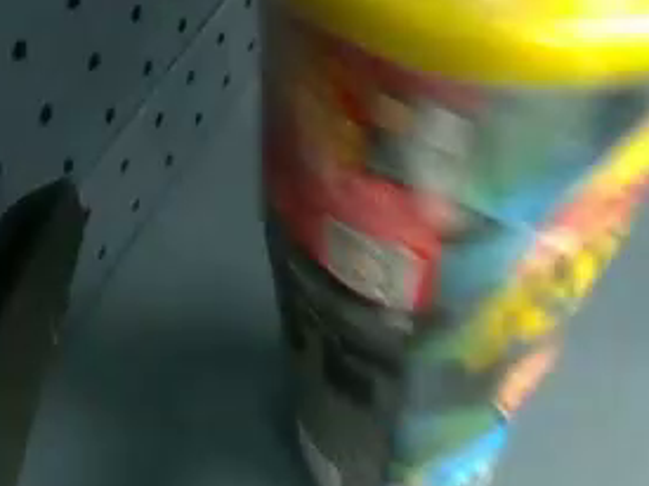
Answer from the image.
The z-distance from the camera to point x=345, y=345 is 16 cm.
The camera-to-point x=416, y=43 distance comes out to 9 cm.
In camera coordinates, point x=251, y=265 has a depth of 31 cm.
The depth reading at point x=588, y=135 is 10 cm.
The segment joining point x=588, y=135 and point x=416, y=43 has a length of 3 cm.
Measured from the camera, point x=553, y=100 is 9 cm away.
